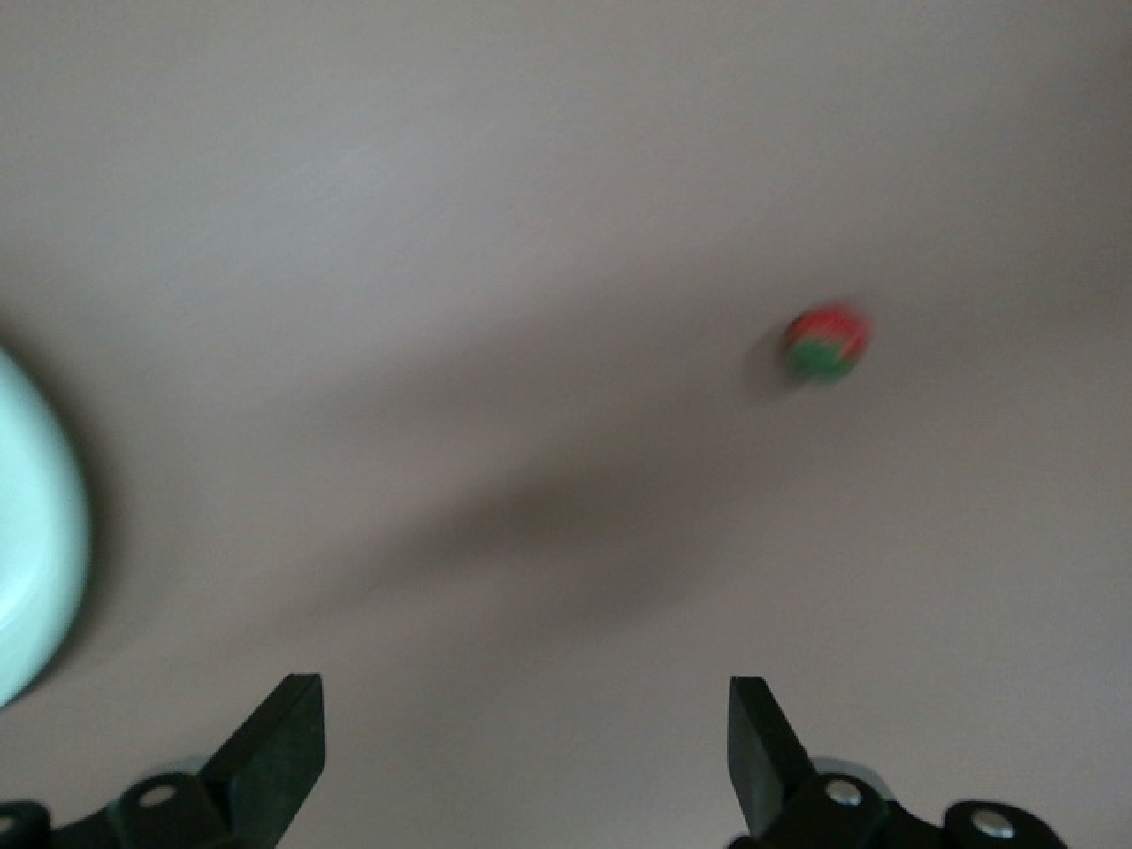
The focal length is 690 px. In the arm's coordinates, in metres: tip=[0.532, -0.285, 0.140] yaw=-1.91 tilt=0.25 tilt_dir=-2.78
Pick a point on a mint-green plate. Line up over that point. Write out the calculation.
Mint-green plate: at (45, 512)
Spot straight below the gripper: (493, 490)
Error right in the image ≈ -0.167 m
Error up in the image ≈ 0.011 m (as if seen from straight overhead; perspective puts the point's pixel below the landing spot)
Image right, in the arm's axes = (cos(yaw), sin(yaw)) = (cos(-1.91), sin(-1.91)) = (-0.333, -0.943)
Image up, in the arm's axes = (-sin(yaw), cos(yaw)) = (0.943, -0.333)
Move = error right * image right + error up * image up = -0.167 * (-0.333, -0.943) + 0.011 * (0.943, -0.333) = (0.066, 0.154) m
Target = tip + move = (0.532, -0.285) + (0.066, 0.154) = (0.598, -0.131) m
Distance to move = sqrt(0.066^2 + 0.154^2) = 0.168 m
Already lined up (within 0.02 m)? 0.168 >= 0.02, so no
